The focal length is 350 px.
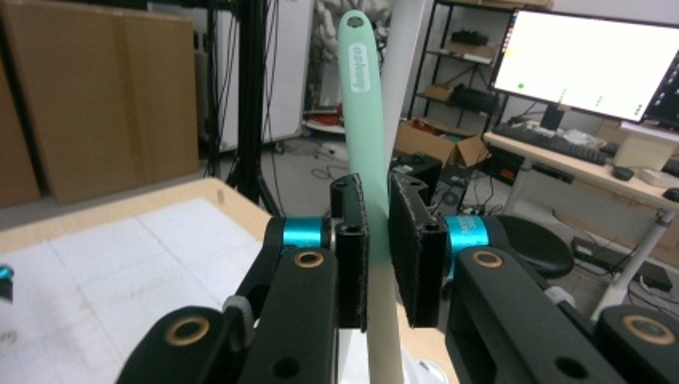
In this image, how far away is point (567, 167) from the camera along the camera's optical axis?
1.266 meters

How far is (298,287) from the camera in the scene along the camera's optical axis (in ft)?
0.197

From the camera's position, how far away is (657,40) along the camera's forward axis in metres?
1.219

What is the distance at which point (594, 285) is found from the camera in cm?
170.1

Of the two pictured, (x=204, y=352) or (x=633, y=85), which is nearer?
(x=204, y=352)

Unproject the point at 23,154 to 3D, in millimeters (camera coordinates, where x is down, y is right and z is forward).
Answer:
(-164, -1390, 1521)

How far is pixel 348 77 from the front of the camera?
0.120 m

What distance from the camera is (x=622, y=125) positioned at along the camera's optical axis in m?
1.352

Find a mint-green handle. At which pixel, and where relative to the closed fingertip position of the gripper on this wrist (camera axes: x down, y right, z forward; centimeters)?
(364, 120), offset (-2.9, -0.1, -0.3)

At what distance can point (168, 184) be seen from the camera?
201.5 centimetres

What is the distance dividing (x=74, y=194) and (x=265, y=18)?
1278 millimetres

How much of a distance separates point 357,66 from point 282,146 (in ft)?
8.827

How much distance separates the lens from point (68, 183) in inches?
64.67

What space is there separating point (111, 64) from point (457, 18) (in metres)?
2.632

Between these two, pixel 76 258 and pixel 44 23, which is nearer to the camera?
pixel 76 258

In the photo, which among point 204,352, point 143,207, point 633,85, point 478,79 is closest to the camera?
point 204,352

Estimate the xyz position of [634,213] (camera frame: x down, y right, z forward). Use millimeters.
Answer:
(96, 1279, 1493)

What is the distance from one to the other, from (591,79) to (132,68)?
6.624 feet
